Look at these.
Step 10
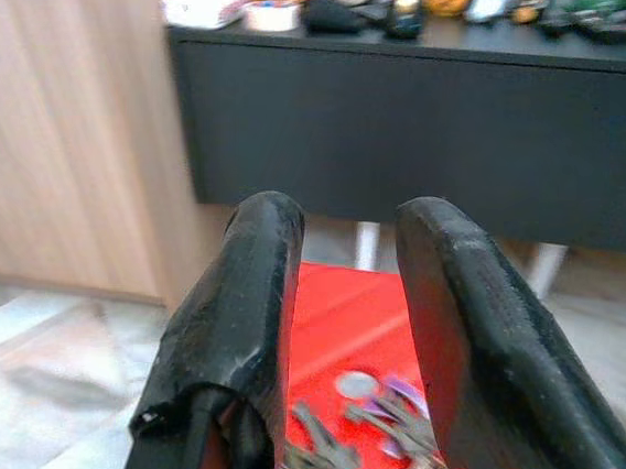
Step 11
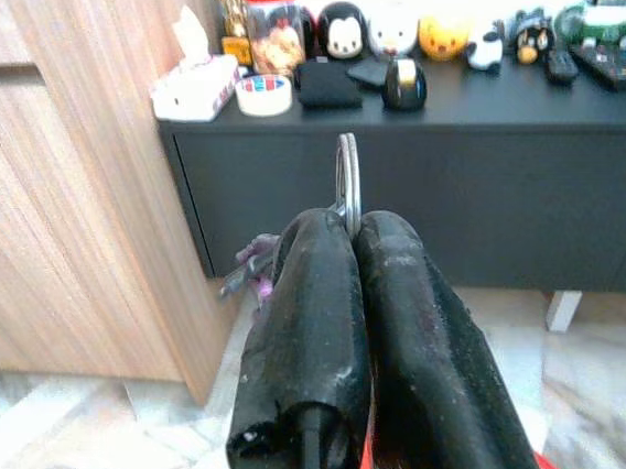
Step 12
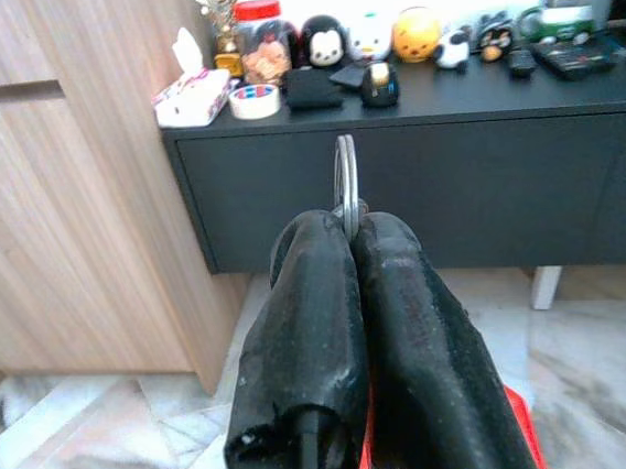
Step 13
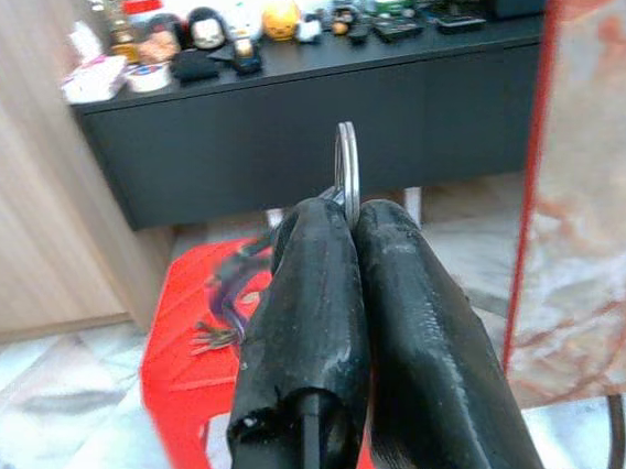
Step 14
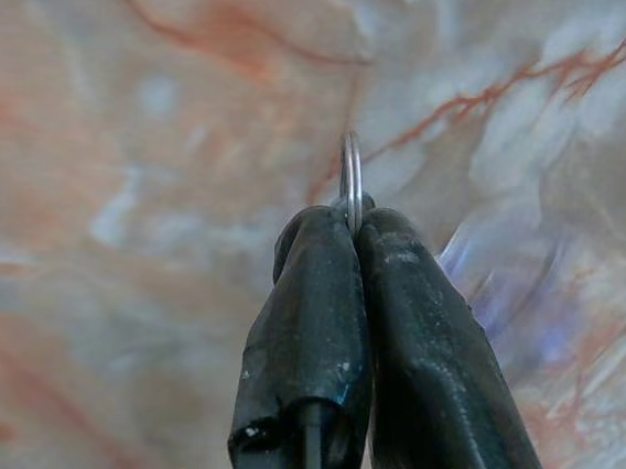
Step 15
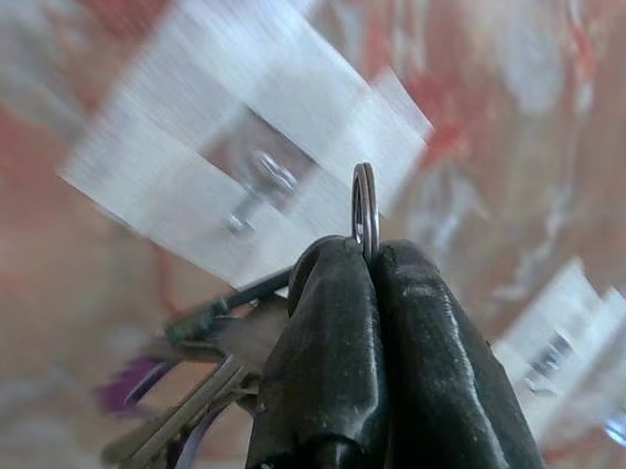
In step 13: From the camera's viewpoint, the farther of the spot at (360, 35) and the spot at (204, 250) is the spot at (360, 35).
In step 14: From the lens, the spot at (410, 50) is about 163mm away.
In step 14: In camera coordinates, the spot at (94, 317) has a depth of 176mm.
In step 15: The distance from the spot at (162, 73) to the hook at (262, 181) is 47mm.
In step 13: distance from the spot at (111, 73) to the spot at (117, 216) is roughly 336mm
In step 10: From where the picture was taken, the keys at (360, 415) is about 305mm away.
